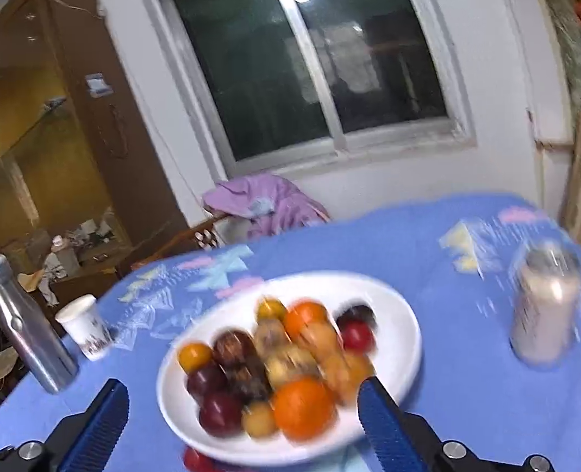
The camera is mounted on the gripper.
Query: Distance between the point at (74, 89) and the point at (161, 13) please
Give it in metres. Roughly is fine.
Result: approx. 0.62 metres
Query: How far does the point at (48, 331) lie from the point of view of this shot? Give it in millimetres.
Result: approx. 375 millimetres
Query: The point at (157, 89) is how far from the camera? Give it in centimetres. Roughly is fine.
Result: approx. 138 centimetres
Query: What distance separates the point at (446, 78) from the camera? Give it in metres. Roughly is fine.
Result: approx. 1.22 metres
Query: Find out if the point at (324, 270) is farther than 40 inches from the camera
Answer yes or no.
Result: no
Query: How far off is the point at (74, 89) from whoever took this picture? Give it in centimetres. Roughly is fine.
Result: approx. 102 centimetres
